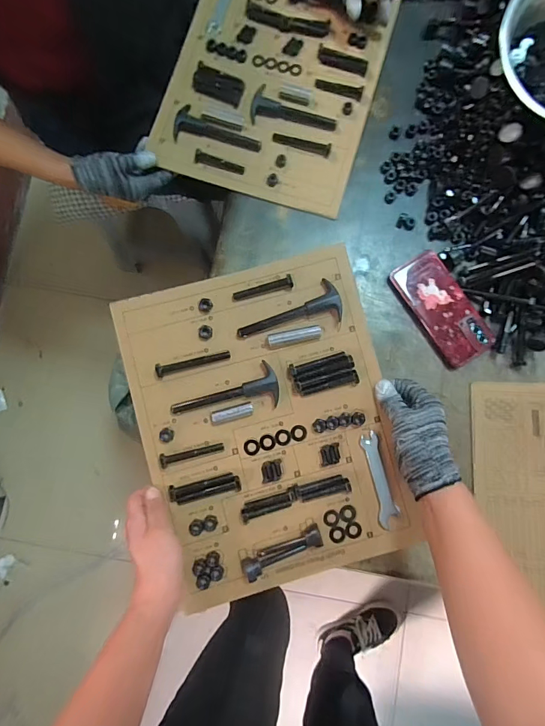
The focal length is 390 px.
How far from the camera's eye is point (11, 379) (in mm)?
1332

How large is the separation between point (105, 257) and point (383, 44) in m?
1.040

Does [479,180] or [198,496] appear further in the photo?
[479,180]

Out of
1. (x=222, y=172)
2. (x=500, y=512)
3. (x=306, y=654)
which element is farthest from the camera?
(x=306, y=654)

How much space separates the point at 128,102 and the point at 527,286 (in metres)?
0.695

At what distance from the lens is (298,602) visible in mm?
1234

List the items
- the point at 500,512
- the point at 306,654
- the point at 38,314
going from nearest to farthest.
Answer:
the point at 500,512
the point at 306,654
the point at 38,314

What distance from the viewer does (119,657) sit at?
366 millimetres

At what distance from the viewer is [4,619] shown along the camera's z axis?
127.6 centimetres

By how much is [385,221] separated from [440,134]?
16.8 centimetres

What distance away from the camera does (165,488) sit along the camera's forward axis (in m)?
0.472

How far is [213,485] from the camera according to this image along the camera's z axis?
47.9cm

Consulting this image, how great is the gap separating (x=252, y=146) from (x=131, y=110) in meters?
0.235

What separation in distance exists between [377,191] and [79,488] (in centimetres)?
132.1

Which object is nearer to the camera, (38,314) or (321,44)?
(321,44)

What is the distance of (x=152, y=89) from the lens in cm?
67.0

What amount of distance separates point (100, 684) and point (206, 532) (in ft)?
0.543

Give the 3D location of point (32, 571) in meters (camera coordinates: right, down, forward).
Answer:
(-0.787, 0.685, 1.285)

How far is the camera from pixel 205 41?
645mm

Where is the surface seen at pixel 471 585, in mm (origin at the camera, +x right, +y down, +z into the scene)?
(180, 202, 354)

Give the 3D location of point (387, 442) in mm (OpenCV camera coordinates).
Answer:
(143, 99, 488)

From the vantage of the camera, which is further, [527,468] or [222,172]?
[222,172]

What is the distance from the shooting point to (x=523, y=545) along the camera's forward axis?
1.765ft
